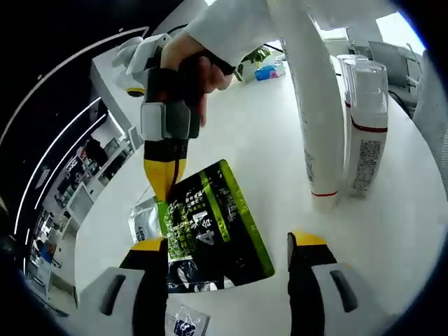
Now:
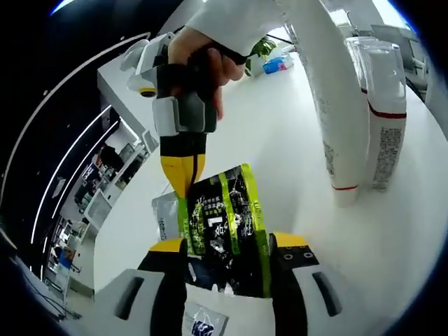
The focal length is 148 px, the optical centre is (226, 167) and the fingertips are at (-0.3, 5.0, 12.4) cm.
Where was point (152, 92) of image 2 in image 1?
[141, 92]
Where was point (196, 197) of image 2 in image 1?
[177, 197]
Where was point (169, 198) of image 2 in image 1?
[147, 205]
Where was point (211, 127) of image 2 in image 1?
[194, 134]
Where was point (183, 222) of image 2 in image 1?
[165, 223]
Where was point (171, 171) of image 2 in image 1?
[153, 174]
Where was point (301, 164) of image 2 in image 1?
[282, 170]
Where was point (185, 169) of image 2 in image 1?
[166, 173]
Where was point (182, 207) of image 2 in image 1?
[162, 210]
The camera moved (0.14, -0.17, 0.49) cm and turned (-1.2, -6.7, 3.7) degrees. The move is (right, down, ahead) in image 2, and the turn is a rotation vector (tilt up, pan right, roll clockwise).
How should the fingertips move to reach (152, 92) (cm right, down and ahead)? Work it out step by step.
In image 1: (141, 92)
Lens distortion: too large to triangulate
Depth ≈ 14.6 cm
Right of the camera ≈ -8.9 cm
Down from the camera ≈ -9.2 cm
From the fingertips = (right, down, depth) - fingertips = (-8.9, -9.2, 14.6) - (-0.3, 5.0, 12.4) = (-8.6, -14.2, 2.2) cm
Between the fingers? no
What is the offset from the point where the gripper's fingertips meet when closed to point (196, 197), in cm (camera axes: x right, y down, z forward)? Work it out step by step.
In image 1: (177, 197)
Lens distortion: small
With the camera's turn undone = (177, 197) rotated by (1.2, 6.7, -3.7) degrees = (198, 195)
Disparity in x = 198 - 196 = 2 px, too small to triangulate
Depth ≈ 14.1 cm
Right of the camera ≈ -3.0 cm
Down from the camera ≈ 2.8 cm
From the fingertips = (right, down, depth) - fingertips = (-3.0, 2.8, 14.1) - (-0.3, 5.0, 12.4) = (-2.7, -2.2, 1.7) cm
Between the fingers? no
